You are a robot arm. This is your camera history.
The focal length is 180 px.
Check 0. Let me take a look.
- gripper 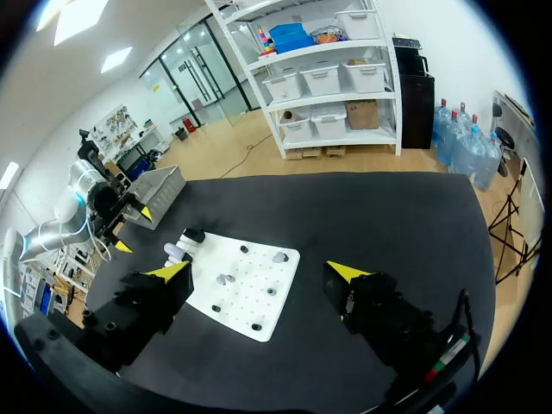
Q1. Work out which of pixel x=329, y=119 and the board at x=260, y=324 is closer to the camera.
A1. The board at x=260, y=324.

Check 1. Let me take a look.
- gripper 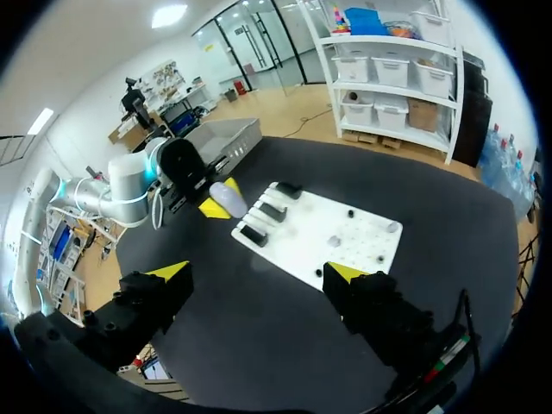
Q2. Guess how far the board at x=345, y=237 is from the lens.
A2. 0.28m.

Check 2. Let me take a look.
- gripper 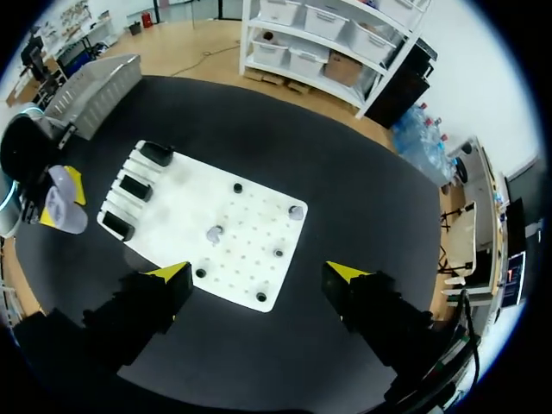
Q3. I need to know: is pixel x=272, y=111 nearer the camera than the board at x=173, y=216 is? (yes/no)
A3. No.

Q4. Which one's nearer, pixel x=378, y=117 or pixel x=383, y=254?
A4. Pixel x=383, y=254.

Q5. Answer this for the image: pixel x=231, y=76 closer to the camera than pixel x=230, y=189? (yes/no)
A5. No.

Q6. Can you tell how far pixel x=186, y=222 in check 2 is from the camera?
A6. 0.22m.

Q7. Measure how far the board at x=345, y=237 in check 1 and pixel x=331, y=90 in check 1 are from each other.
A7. 1.51m.

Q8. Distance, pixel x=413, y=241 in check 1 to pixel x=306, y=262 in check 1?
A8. 0.19m.

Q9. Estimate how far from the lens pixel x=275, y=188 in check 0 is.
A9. 0.42m.

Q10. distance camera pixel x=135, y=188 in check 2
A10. 0.20m.

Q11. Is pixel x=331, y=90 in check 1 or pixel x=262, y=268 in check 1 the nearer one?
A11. Pixel x=262, y=268 in check 1.

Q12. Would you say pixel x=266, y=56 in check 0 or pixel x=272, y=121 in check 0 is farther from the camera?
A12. Pixel x=272, y=121 in check 0.

